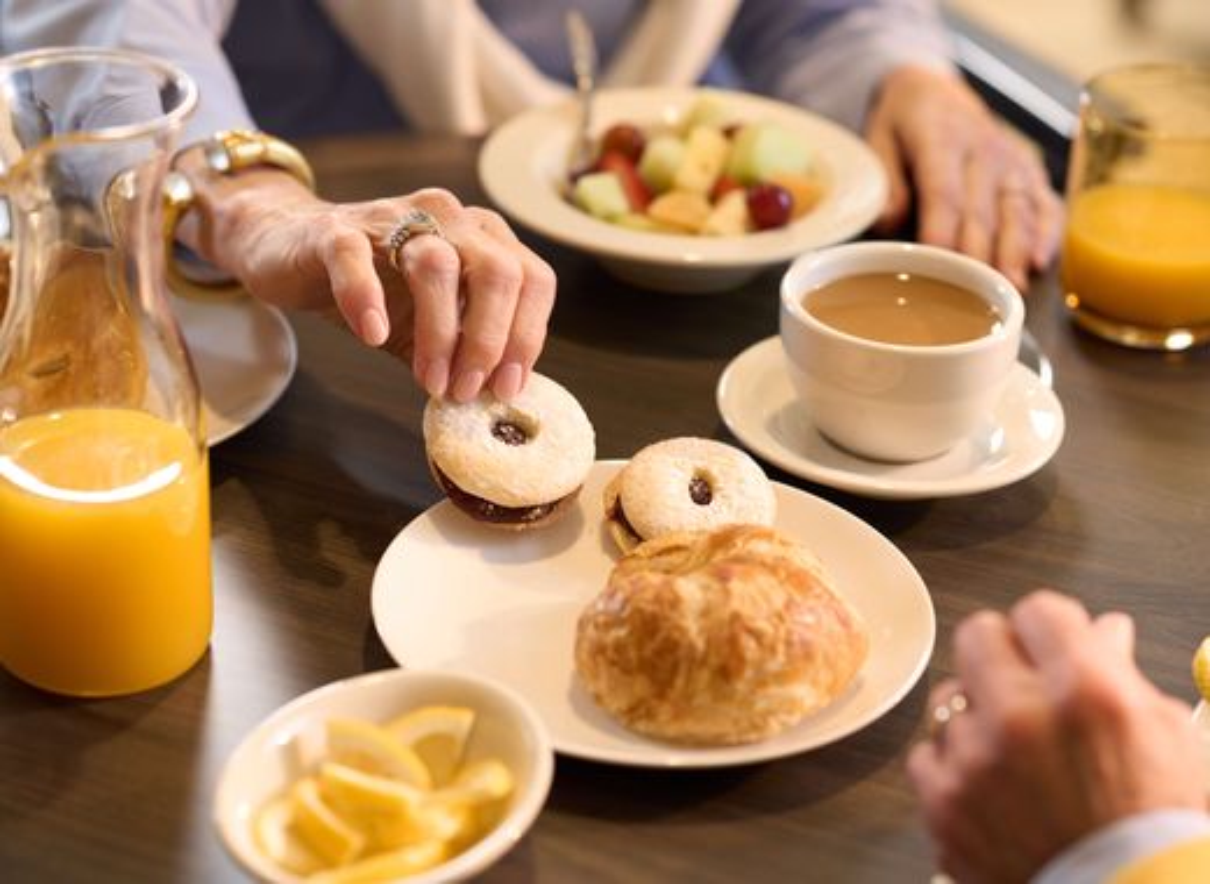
Input: Please check if the white coffee cup at 897,373's width goes beyond 17 centimetres. Reply YES or NO.
Output: NO.
Input: Jaw opening for the flaky pastry crust at 717,638?
Output: 10.3 centimetres.
Input: If you measured the white fruit bowl at 675,257 with a tape, what would you get along its longest side?
Output: 20.9 centimetres.
Input: Estimate which is larger: the jam filled donut at 685,492 or the white saucer at 568,564.
Output: The white saucer.
